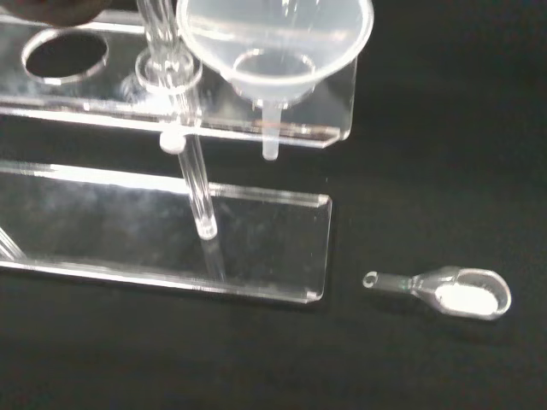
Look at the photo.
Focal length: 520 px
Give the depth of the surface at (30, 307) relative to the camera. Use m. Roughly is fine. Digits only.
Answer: 0.40
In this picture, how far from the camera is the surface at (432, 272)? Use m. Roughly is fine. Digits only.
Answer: 0.40
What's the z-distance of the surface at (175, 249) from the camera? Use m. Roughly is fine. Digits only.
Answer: 0.42
